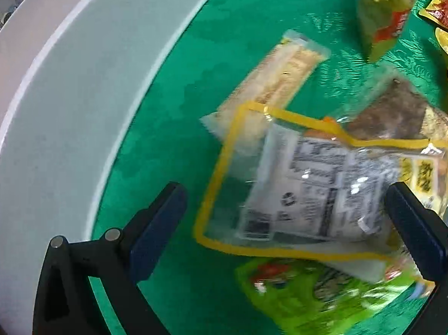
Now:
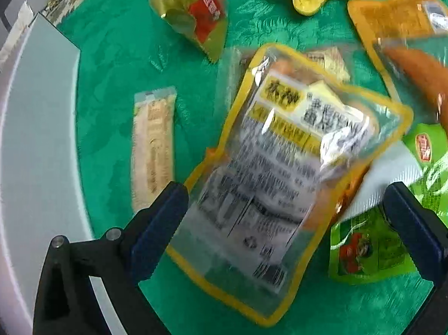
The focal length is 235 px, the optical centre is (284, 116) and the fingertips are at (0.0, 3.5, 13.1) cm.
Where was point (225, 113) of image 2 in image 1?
[357, 104]
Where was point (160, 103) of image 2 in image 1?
[311, 53]
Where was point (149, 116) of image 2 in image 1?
[295, 54]
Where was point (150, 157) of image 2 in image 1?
[275, 83]
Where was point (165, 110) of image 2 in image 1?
[311, 61]
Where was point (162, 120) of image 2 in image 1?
[305, 66]
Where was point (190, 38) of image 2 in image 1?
[366, 31]
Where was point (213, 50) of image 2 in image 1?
[375, 54]
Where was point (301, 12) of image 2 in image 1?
out of view
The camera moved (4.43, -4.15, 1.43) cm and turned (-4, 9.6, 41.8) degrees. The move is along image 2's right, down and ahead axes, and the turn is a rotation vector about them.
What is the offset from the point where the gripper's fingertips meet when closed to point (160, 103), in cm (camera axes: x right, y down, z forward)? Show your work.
Same point in image 1: (311, 53)
Lens distortion: too large to triangulate
Depth by eye ≈ 15.7 cm
Right of the camera ≈ -9.3 cm
Down from the camera ≈ -1.0 cm
Offset = (right, down, depth) - fingertips = (-9.3, -1.0, 15.7) - (0.0, 3.5, 13.1) = (-9.3, -4.5, 2.6) cm
Between the fingers? no
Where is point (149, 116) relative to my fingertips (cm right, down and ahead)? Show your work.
Same point in image 1: (295, 54)
Lens distortion: too large to triangulate
Depth by eye ≈ 15.4 cm
Right of the camera ≈ -10.1 cm
Down from the camera ≈ 0.0 cm
Offset = (right, down, depth) - fingertips = (-10.1, 0.0, 15.4) - (0.0, 3.5, 13.1) = (-10.1, -3.5, 2.3) cm
Between the fingers? no
